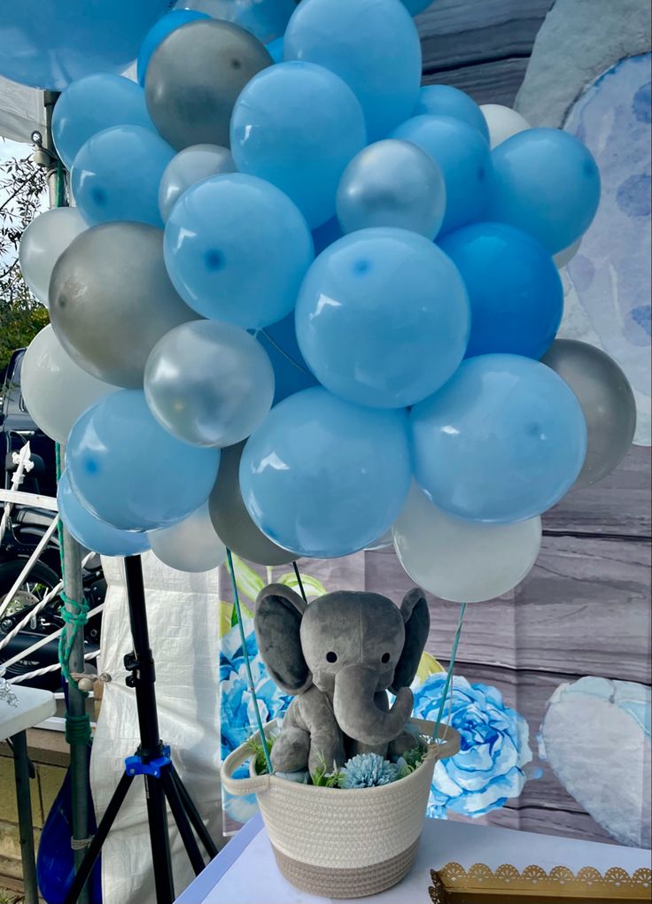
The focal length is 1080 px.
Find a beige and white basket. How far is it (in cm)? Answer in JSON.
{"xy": [343, 822], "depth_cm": 157.5}
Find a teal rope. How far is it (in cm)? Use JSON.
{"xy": [248, 660], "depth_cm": 173.9}
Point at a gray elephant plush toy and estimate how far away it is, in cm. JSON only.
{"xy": [341, 673], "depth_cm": 158.1}
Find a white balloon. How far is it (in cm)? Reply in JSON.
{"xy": [463, 552], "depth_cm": 141.6}
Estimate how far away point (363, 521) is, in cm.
126.8
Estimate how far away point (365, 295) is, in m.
1.19
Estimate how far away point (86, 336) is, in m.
1.30
